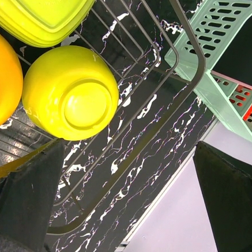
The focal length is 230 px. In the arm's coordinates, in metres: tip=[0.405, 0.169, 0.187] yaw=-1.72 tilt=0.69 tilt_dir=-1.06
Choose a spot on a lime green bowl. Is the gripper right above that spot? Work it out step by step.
Lime green bowl: pixel (30, 4)
Spot straight below the gripper: (73, 97)
Offset right in the image ≈ -0.024 m
Offset up in the image ≈ 0.084 m
Image right, in the arm's axes = (cos(yaw), sin(yaw)) = (cos(-1.72), sin(-1.72)) = (-0.149, -0.989)
Image up, in the arm's axes = (-sin(yaw), cos(yaw)) = (0.989, -0.149)
Move = offset right × image right + offset up × image up = -0.024 × (-0.149, -0.989) + 0.084 × (0.989, -0.149) = (0.087, 0.011) m
New position = tip + move = (0.405, 0.169) + (0.087, 0.011) = (0.492, 0.180) m
Length of the move = √(0.087² + 0.011²) = 0.088 m
Lined up (within 0.02 m)? 0.088 ≥ 0.02, so no
